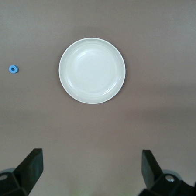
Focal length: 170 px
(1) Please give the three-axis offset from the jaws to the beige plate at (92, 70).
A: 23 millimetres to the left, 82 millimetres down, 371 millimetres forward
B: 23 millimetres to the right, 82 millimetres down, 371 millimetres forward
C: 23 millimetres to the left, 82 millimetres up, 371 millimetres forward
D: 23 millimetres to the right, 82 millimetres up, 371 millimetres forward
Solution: C
